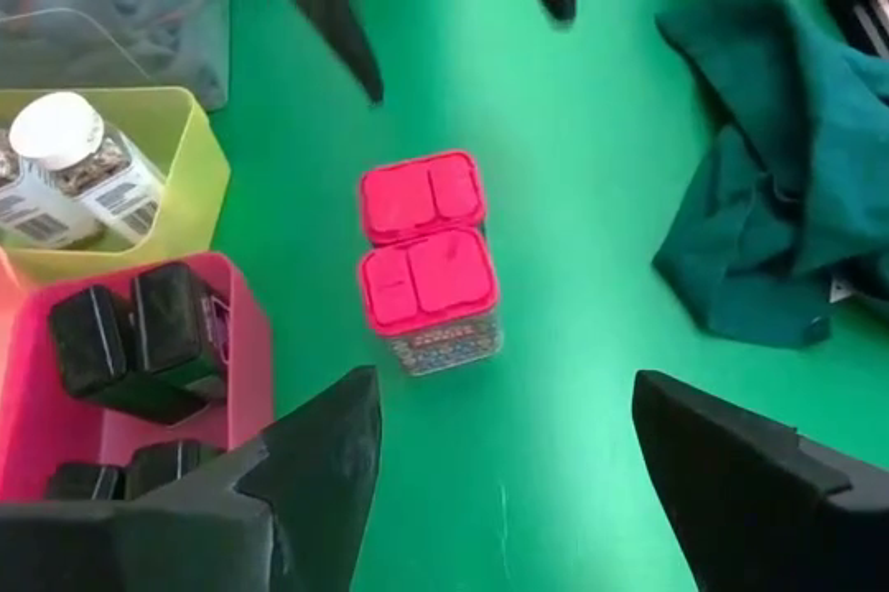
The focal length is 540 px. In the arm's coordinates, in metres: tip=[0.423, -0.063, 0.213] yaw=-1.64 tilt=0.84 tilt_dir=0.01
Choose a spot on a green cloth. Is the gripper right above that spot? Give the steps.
Green cloth: at (837, 191)
Where the gripper would land: (513, 505)
Error right in the image ≈ 0.179 m
Error up in the image ≈ 0.147 m
Image right, in the arm's axes = (cos(yaw), sin(yaw)) = (cos(-1.64), sin(-1.64)) = (-0.069, -0.998)
Image up, in the arm's axes = (-sin(yaw), cos(yaw)) = (0.998, -0.069)
Move = error right × image right + error up × image up = 0.179 × (-0.069, -0.998) + 0.147 × (0.998, -0.069) = (0.134, -0.189) m
New position = tip + move = (0.423, -0.063) + (0.134, -0.189) = (0.557, -0.252) m
Distance to move = √(0.134² + (-0.189)²) = 0.232 m
Lined up (within 0.02 m)? 0.232 ≥ 0.02, so no
